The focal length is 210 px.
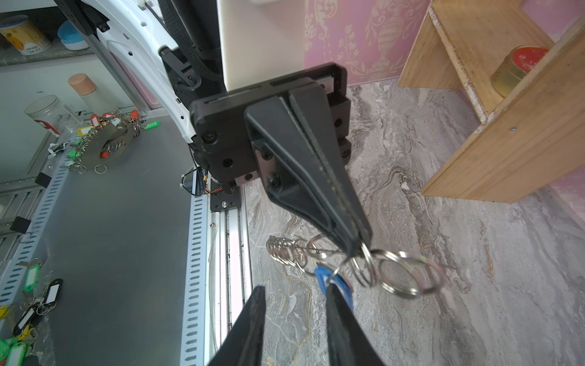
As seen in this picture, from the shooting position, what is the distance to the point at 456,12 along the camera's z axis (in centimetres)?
48.8

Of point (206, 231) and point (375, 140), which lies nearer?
point (206, 231)

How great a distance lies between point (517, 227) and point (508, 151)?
0.209 metres

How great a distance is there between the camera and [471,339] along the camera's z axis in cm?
34.8

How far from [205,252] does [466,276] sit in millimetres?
525

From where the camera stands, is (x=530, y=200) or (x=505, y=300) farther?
(x=530, y=200)

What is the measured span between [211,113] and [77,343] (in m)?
0.527

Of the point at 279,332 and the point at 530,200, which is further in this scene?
the point at 530,200

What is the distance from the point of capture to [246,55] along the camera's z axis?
109 millimetres

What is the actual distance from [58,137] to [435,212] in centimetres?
104.6

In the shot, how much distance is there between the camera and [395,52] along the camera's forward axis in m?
0.709

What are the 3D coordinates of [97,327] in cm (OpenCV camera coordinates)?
(-36.0, 25.5, 37.5)

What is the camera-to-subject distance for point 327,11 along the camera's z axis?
57.6cm

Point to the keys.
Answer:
(326, 278)

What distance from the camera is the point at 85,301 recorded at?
0.397m

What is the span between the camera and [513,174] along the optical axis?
390mm

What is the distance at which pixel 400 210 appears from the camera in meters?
0.470

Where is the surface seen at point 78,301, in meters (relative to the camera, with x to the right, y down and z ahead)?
(-0.418, 0.222, 0.397)
